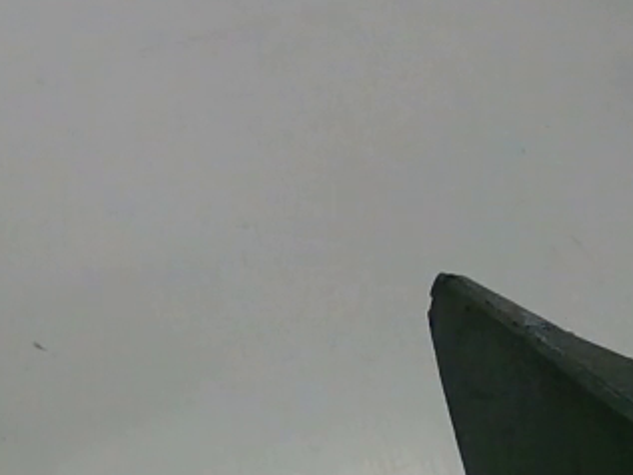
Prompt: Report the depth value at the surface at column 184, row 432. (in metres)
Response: Roughly 0.406 metres.

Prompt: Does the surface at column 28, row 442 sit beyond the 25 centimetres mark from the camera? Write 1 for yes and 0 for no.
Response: 1

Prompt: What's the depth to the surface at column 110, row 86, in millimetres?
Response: Roughly 485 millimetres from the viewpoint.

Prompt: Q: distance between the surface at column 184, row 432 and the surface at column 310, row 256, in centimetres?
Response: The distance is about 12.3 centimetres.

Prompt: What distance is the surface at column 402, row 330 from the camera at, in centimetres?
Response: It's roughly 44.9 centimetres from the lens.

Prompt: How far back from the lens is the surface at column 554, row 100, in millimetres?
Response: That's 534 millimetres.

